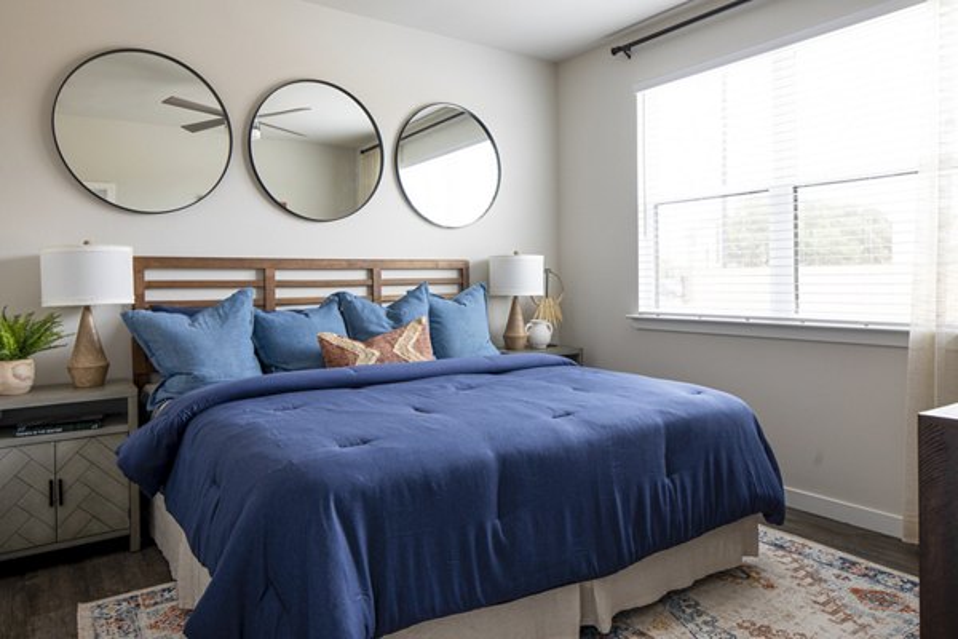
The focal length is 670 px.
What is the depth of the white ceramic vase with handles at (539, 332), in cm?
409.8
